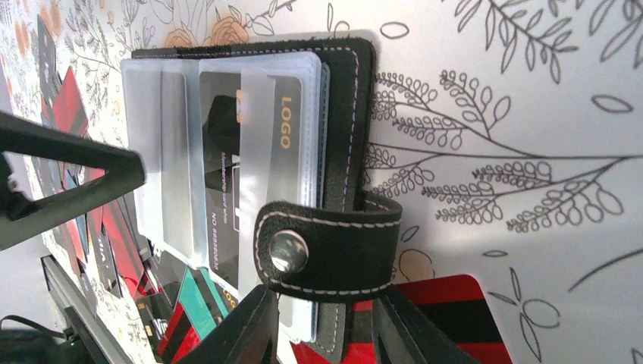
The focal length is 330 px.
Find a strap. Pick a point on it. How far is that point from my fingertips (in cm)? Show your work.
Where the fingertips would meet: pixel (329, 300), depth ≈ 9.5 cm
Strap: pixel (324, 250), depth ≈ 6.9 cm
Forward = object depth - fingertip depth = 6.9 - 9.5 = -2.6 cm
Right of the fingertips ≈ -0.2 cm
Down from the fingertips ≈ -2.0 cm
Distance = sqrt(forward^2 + right^2 + down^2) = sqrt((-2.6)^2 + (-0.2)^2 + (-2.0)^2) = 3.3 cm
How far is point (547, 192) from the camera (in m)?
0.065
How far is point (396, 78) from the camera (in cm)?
8.2
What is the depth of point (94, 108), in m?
0.250
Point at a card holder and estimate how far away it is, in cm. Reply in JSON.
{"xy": [346, 54], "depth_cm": 8.4}
